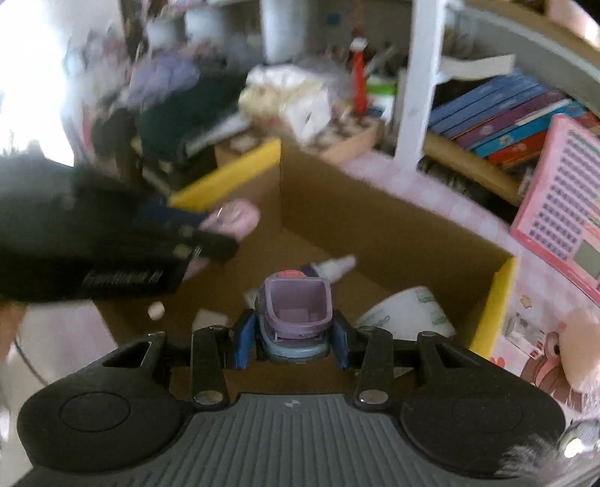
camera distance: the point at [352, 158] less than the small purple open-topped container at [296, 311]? no
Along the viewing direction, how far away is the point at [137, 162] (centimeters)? 54.2 cm
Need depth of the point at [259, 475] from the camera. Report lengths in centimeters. 3.5 cm
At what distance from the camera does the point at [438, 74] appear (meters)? 0.324 m
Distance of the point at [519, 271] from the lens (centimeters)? 28.5 cm
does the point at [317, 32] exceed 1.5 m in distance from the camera no
